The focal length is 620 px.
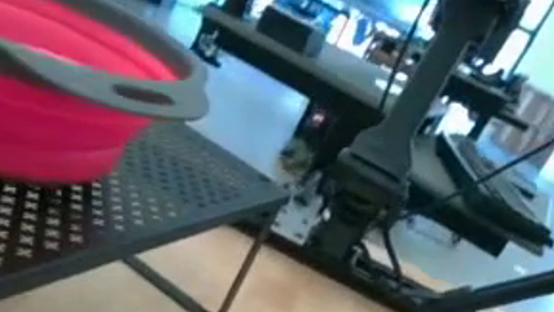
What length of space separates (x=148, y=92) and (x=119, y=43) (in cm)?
14.9

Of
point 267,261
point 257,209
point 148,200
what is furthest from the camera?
point 267,261

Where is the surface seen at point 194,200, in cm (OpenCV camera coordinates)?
(-5.3, 2.9, 40.3)

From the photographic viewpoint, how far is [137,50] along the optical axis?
409 mm

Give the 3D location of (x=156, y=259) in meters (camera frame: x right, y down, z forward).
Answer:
(-0.115, 0.099, 0.586)

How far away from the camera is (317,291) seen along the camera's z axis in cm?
67.9

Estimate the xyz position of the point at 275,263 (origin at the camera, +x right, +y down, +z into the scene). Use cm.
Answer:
(-0.2, 12.3, 69.9)

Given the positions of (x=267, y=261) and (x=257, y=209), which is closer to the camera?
(x=257, y=209)

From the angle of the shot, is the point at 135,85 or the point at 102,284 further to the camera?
the point at 102,284

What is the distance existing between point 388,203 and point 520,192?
0.645m

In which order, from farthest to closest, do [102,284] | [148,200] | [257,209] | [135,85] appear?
[102,284]
[257,209]
[148,200]
[135,85]

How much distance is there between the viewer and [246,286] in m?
0.618

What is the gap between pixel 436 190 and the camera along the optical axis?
1.080 meters

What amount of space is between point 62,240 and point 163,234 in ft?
0.224

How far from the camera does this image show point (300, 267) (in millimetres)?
716

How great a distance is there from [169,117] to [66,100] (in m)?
0.044

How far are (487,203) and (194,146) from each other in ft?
2.365

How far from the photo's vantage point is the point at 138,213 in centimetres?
35.3

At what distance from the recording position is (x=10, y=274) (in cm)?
25.1

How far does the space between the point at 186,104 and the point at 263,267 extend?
0.410 metres

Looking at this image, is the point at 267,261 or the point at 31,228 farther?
the point at 267,261

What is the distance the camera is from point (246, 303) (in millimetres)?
589

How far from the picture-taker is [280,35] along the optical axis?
1286 mm
